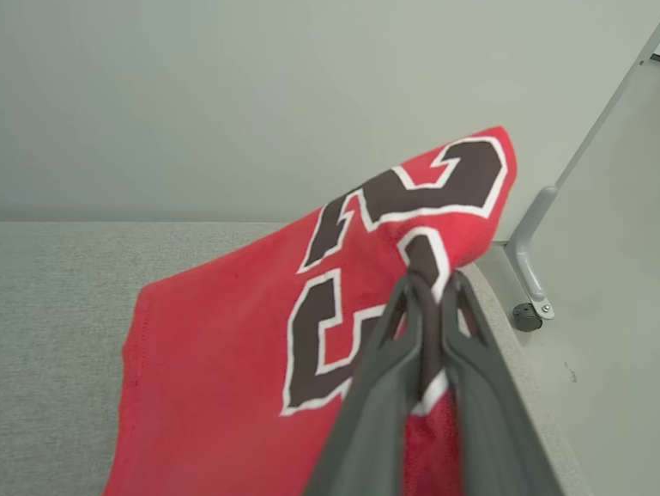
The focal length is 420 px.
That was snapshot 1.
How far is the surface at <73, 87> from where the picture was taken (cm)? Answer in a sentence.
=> It's roughly 57.3cm from the lens.
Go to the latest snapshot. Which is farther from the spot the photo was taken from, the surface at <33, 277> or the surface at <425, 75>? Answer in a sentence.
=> The farther one is the surface at <425, 75>.
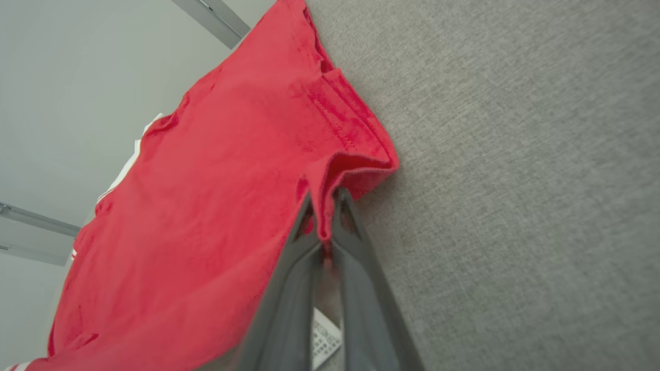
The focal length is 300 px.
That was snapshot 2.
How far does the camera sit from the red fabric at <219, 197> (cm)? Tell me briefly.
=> Roughly 20.7cm.
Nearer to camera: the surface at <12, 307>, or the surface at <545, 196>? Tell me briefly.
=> The surface at <545, 196>, I think.
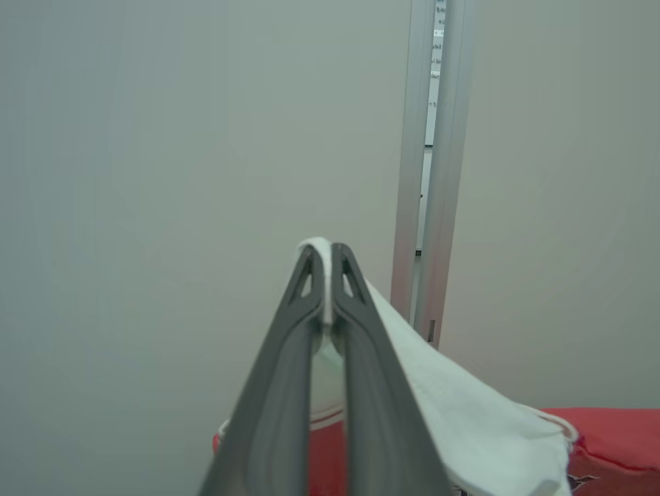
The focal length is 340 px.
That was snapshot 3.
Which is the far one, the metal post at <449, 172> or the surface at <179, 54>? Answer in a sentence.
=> That would be the metal post at <449, 172>.
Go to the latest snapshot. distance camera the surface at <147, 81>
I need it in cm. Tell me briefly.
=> 36.2cm.
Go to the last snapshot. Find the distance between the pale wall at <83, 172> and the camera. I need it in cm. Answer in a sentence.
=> The camera is 38.6cm from the pale wall at <83, 172>.
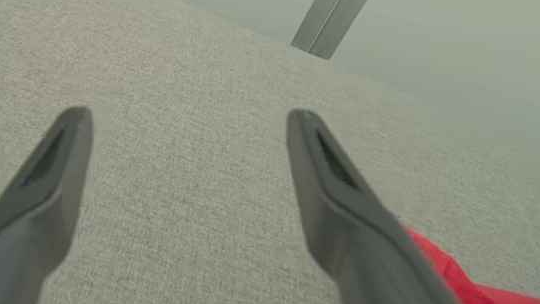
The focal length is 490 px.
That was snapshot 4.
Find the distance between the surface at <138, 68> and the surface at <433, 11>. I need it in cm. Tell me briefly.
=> 59.2cm or so.
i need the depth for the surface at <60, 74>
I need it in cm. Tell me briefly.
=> Estimated at 29.8cm.
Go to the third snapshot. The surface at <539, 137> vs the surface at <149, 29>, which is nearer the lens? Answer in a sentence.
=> The surface at <149, 29> is nearer.
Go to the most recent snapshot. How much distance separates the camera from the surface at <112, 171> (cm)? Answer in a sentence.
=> The camera is 26.0cm from the surface at <112, 171>.
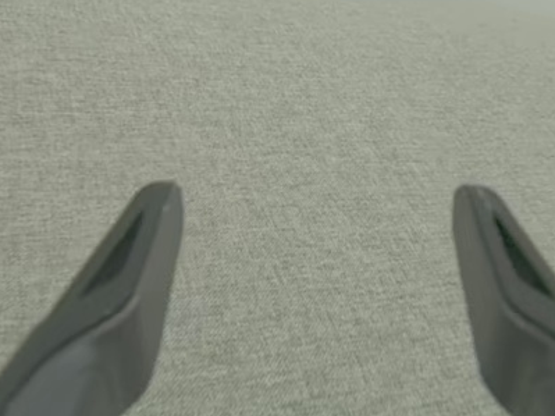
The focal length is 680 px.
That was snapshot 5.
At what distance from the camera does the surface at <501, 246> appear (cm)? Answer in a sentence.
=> The depth is 8.9cm.
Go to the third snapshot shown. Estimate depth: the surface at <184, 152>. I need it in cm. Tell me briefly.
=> Somewhere near 38.8cm.
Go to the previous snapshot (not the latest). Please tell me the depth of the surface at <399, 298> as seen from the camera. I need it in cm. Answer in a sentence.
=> The camera is 7.2cm from the surface at <399, 298>.
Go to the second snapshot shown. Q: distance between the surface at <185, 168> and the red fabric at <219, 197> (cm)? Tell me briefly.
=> ~8.1cm
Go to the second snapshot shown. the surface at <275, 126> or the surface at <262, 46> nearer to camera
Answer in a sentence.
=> The closer one is the surface at <275, 126>.
